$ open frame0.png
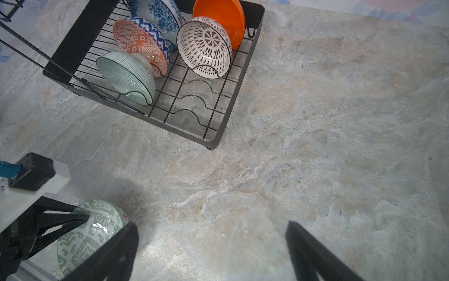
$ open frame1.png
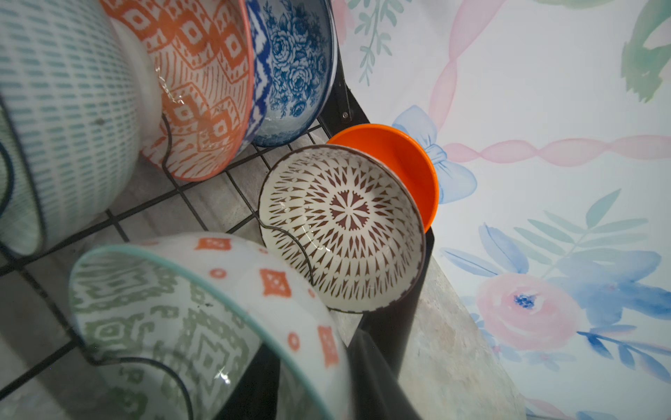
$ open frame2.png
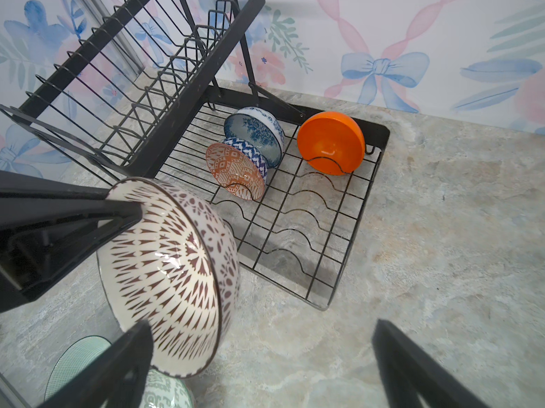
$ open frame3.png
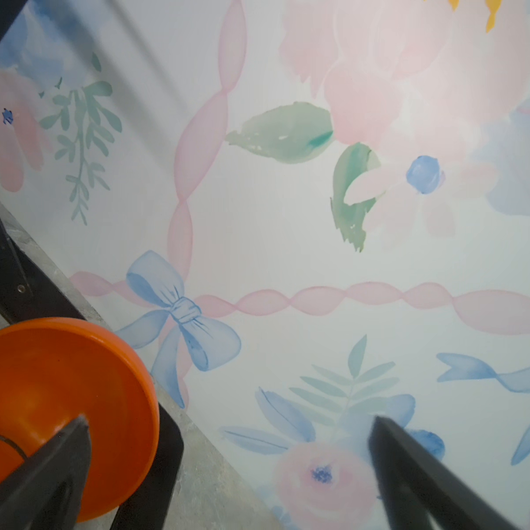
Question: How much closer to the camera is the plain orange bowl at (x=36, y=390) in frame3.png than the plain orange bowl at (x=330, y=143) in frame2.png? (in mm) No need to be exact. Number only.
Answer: 226

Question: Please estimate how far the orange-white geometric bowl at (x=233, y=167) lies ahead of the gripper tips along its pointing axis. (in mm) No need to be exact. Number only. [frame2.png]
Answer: 357

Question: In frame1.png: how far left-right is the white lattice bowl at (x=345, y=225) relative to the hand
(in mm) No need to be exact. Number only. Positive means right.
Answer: 25

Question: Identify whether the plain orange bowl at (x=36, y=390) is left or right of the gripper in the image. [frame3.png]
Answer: left

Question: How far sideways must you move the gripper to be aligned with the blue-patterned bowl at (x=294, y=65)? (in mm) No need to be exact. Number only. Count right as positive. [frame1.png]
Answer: -17

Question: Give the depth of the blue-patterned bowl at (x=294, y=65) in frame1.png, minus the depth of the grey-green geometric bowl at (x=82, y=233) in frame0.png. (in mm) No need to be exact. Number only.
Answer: -71

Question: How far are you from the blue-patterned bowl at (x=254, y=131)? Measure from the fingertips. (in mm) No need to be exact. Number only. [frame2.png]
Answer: 400

